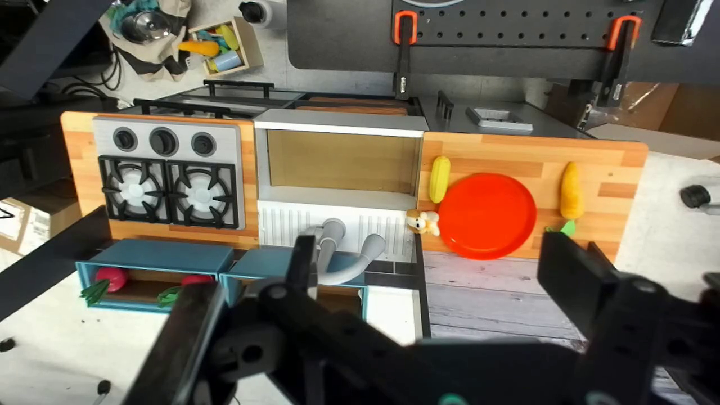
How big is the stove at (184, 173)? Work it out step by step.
Real size ≈ 30.1 cm
Opposite edges: (99, 168), (242, 178)
Size in the image = √((242 − 99)² + (178 − 168)²) = 143 px
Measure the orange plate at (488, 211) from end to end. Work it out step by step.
Real size ≈ 17.5 cm
Opposite edges: (439, 216), (536, 216)
Size in the image = 536 − 439 = 97 px
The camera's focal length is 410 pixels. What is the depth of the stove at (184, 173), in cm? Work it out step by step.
Depth = focal length × real size / size in the image = 410 × 30.1 / 143 = 86.3 cm
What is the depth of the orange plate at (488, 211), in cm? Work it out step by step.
Depth = focal length × real size / size in the image = 410 × 17.5 / 97 = 74.0 cm
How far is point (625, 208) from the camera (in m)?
0.759
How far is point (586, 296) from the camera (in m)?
0.131
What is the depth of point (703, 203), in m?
1.266
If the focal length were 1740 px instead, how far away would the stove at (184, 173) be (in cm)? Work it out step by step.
Depth = focal length × real size / size in the image = 1740 × 30.1 / 143 = 366.3 cm
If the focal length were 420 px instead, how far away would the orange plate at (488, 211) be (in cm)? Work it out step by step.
Depth = focal length × real size / size in the image = 420 × 17.5 / 97 = 75.8 cm
